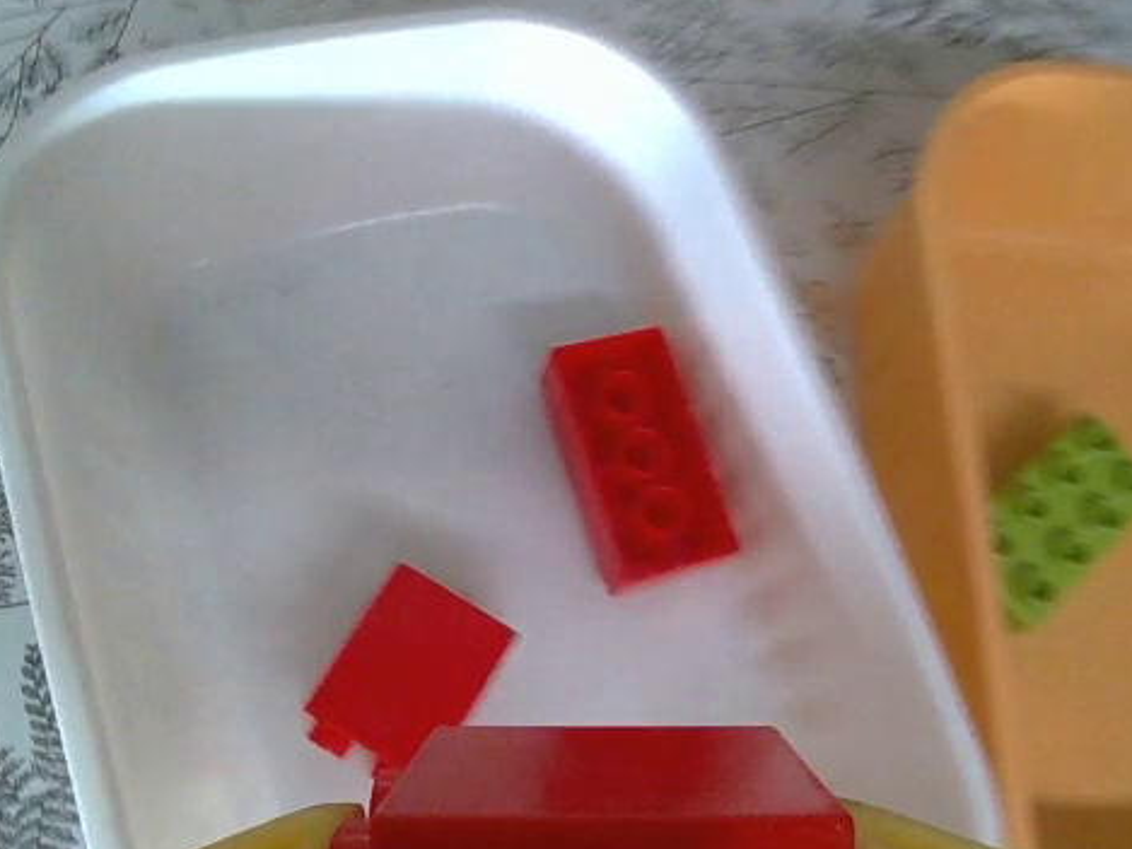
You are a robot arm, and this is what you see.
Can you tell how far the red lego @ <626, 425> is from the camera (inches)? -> 9.4 in
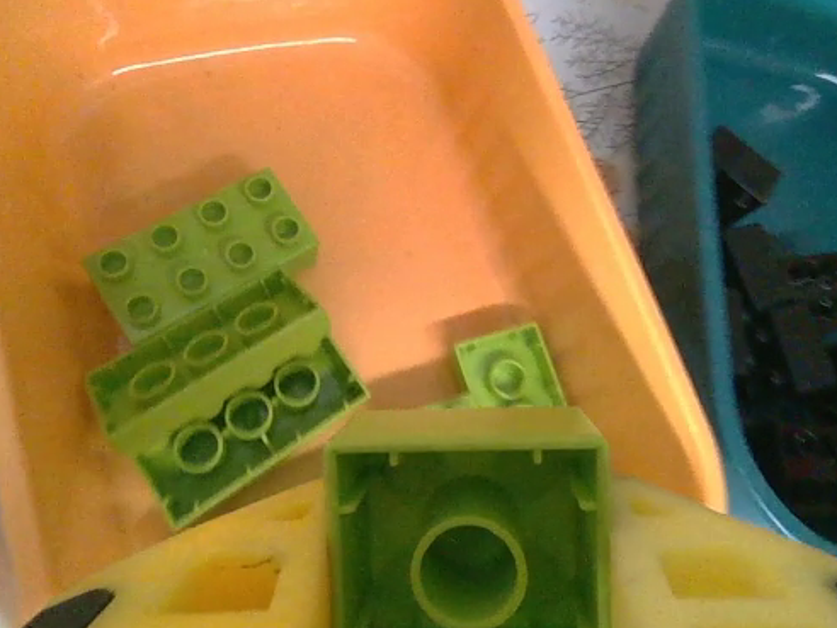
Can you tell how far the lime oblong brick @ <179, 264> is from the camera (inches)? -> 7.8 in
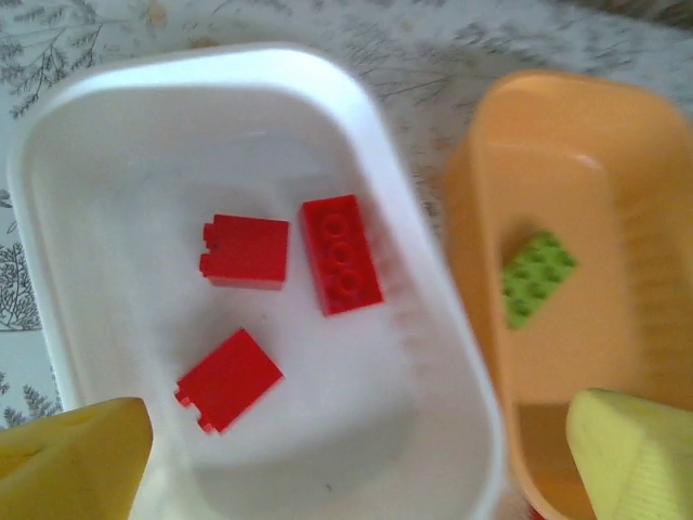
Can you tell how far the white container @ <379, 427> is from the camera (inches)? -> 9.3 in
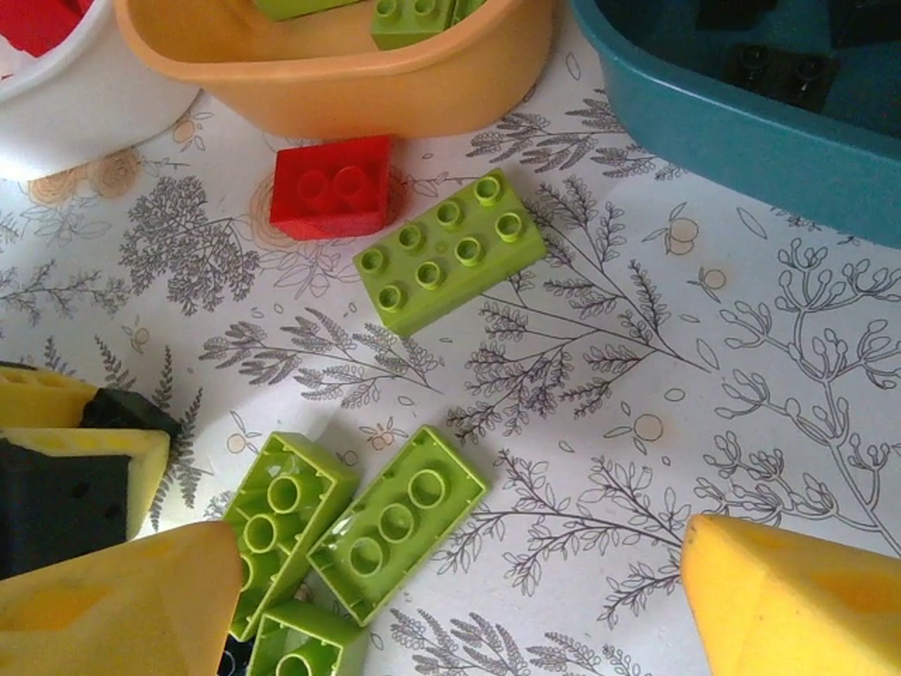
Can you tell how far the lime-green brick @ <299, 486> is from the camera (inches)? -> 7.5 in
